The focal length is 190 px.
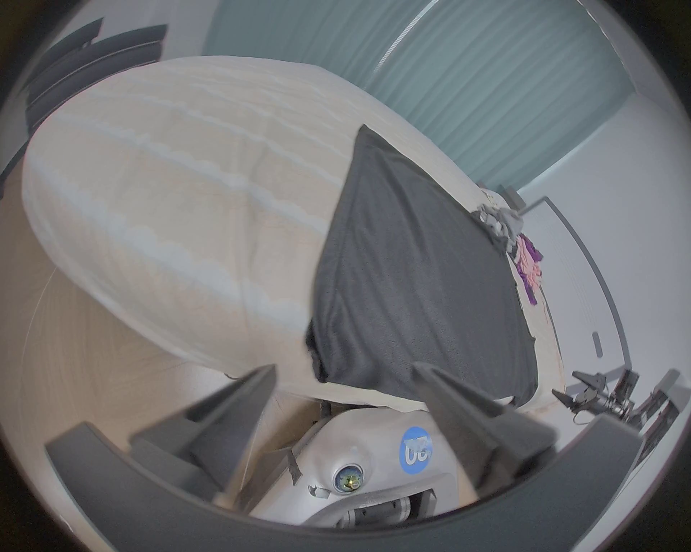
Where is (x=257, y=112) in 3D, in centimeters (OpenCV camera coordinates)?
(-11.8, -22.1, 18.9)

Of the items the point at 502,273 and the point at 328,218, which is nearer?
the point at 328,218

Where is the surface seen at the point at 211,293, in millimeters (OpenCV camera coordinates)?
(-81, 11, 100)

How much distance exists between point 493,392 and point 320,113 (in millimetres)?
555

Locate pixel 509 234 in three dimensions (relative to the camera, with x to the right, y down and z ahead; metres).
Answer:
(0.589, -0.145, 0.525)

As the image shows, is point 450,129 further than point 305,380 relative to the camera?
Yes

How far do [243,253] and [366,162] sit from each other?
23.2 cm

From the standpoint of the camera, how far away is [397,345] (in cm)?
14.3

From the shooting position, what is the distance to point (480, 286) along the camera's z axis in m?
0.287

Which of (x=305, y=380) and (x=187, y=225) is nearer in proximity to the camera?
(x=187, y=225)

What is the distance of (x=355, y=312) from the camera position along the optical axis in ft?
0.447

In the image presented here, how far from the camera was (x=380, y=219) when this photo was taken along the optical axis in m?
0.201

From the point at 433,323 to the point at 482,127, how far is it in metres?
1.878

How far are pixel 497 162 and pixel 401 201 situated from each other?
192.4cm

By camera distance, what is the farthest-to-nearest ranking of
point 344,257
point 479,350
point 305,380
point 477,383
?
point 479,350 > point 477,383 > point 344,257 > point 305,380

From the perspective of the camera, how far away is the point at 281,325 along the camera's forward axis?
0.114 m

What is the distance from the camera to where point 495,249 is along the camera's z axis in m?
0.465

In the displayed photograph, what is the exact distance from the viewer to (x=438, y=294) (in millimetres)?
203

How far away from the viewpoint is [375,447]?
235 mm

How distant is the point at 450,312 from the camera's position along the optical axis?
7.99 inches

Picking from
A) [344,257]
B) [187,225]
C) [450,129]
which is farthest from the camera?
[450,129]

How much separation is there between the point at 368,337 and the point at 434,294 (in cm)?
10.8

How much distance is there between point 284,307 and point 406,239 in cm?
15.8
